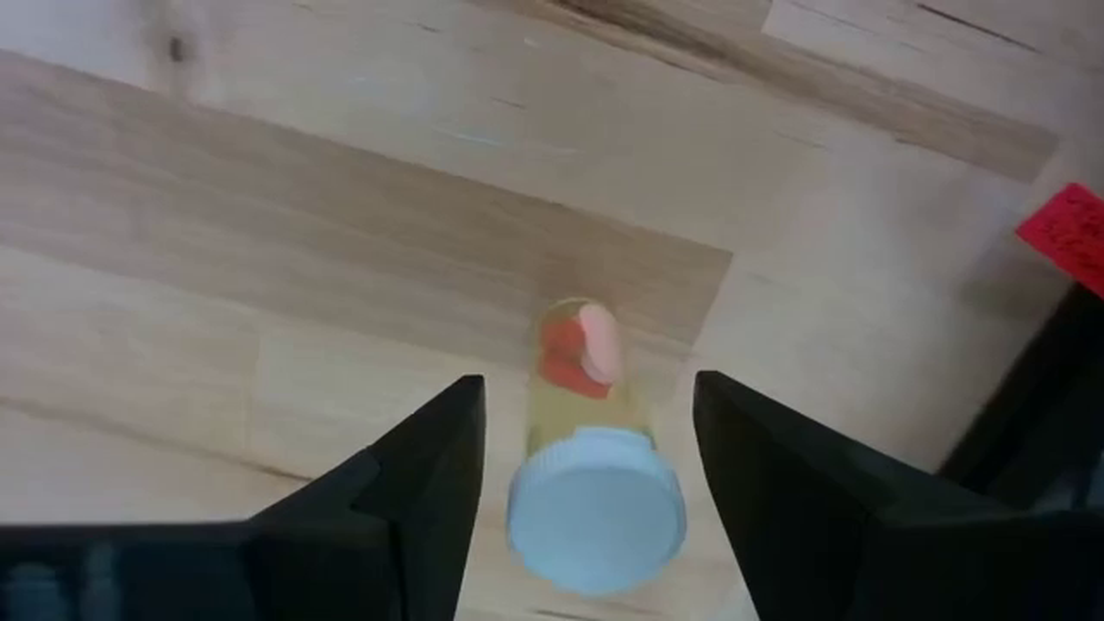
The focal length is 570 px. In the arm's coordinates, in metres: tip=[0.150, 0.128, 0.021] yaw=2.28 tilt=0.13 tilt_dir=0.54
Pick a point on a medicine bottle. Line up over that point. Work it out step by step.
Medicine bottle: pixel (587, 452)
Going straight down, the gripper lands at: (604, 401)
Gap right in the picture ≈ -0.005 m
Gap up in the picture ≈ 0.012 m (measured in the arm's xy plane; from this camera angle, the point appears below the landing spot)
Picture right, in the arm's axes = (cos(yaw), sin(yaw)) = (cos(2.28), sin(2.28)) = (-0.651, 0.759)
Picture up, in the arm's axes = (-sin(yaw), cos(yaw)) = (-0.759, -0.651)
Move = gap right × picture right + gap up × picture up = -0.005 × (-0.651, 0.759) + 0.012 × (-0.759, -0.651) = (-0.006, -0.012) m
New position = tip + move = (0.150, 0.128) + (-0.006, -0.012) = (0.144, 0.116) m
Length of the move = √((-0.006)² + (-0.012)²) = 0.013 m
Lined up before moving (within 0.02 m)? 0.013 < 0.02, so yes
